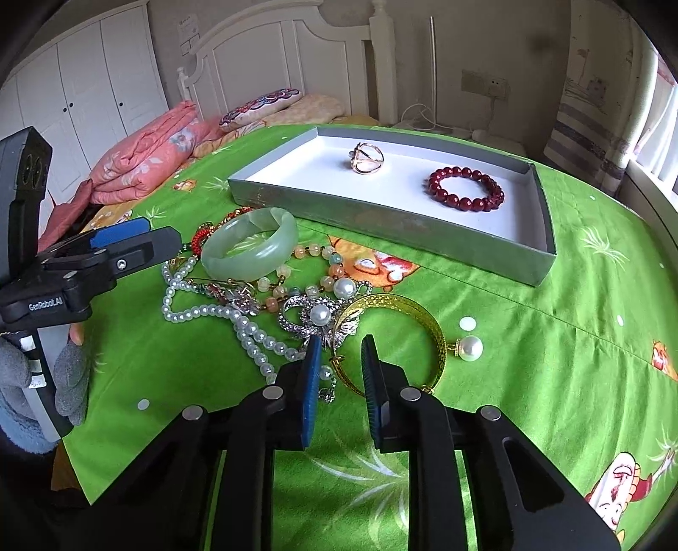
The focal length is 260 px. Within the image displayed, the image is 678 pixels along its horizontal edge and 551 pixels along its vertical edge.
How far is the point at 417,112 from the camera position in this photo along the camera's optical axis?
0.82 m

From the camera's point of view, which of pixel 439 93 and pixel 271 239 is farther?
pixel 439 93

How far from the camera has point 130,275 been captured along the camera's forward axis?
206 millimetres

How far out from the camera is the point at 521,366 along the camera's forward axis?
0.372 ft

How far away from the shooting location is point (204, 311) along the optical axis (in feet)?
0.52

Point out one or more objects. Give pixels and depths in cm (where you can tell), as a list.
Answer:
- flower ring (368, 158)
- dark red bead bracelet (466, 189)
- gold bangle (407, 335)
- grey tray (382, 221): 17.8 cm
- jade bangle (249, 244)
- pearl necklace (237, 322)

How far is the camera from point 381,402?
70mm

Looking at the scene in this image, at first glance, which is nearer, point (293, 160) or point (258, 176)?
point (258, 176)

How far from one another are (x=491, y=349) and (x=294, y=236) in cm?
14.5

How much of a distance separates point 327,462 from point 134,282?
235 millimetres

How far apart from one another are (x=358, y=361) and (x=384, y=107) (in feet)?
3.51

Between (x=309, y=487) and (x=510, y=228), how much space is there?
232 millimetres

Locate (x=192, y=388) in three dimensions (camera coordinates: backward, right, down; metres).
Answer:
(-0.127, -0.088, 0.064)

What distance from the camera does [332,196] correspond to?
183mm

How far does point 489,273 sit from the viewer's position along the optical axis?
16.0cm

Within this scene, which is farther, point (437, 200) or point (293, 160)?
point (293, 160)

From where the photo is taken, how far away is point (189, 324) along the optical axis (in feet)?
0.52

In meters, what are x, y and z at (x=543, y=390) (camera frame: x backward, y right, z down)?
(-0.101, 0.110, 0.060)
